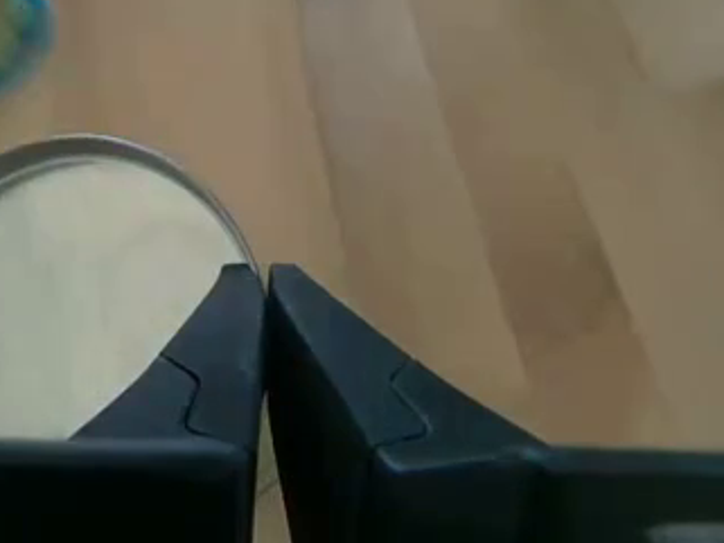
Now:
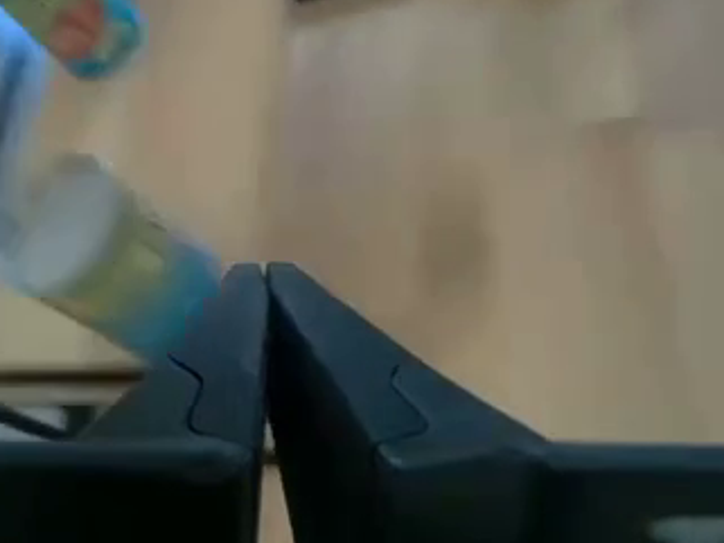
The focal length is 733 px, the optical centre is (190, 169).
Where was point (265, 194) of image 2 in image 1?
[343, 249]
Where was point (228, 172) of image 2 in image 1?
[264, 217]
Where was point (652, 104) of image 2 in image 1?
out of view
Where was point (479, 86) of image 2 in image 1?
[521, 53]
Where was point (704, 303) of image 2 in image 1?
out of view
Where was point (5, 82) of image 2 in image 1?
out of view
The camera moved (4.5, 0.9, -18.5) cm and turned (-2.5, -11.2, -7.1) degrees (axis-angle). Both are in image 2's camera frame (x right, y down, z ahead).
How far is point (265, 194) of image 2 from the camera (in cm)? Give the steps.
Match in image 1: (343, 249)
Lens distortion: small
Corrected for the turn = (343, 249) rotated by (2.5, 11.2, 7.1) degrees = (489, 249)
Disparity in x = 489 - 265 = 224 px
Pixels from centre = 489 - 190 = 299 px
Depth = (focal length × move right - pixels from centre × move ahead) / disparity = (733 × 4.5 - 299 × (-18.5)) / 224 = (3298.5 - (-5531.5)) / 224 = 8830 / 224 = 39.4 cm
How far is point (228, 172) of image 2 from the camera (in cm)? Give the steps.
Match in image 1: (264, 217)
Lens distortion: small
Corrected for the turn = (264, 217) rotated by (2.5, 11.2, 7.1) degrees = (408, 204)
Disparity in x = 408 - 228 = 180 px
Pixels from centre = 408 - 190 = 218 px
Depth = (focal length × move right - pixels from centre × move ahead) / disparity = (733 × 4.5 - 218 × (-18.5)) / 180 = (3298.5 - (-4033)) / 180 = 7331.5 / 180 = 40.7 cm
